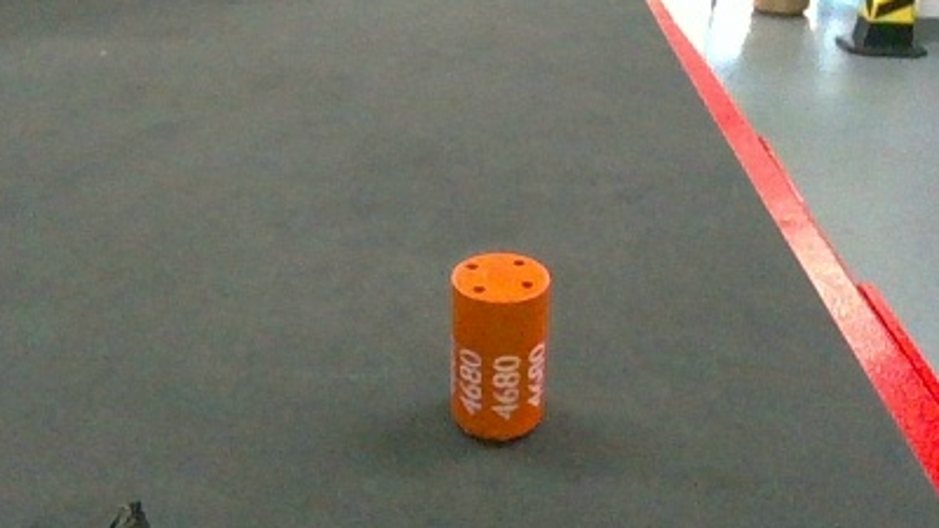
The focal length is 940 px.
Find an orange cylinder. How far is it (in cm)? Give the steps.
Position in the image: (498, 289)
Opposite edges: (500, 254), (500, 440)
Size in the image = 440 - 254 = 186 px
Actual size: about 8.5 cm
Distance from the camera = focal length * actual size / size in the image = 940 * 8.5 / 186 = 43.0 cm
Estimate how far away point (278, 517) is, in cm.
39.5
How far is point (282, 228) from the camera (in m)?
0.653
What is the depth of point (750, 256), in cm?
61.9
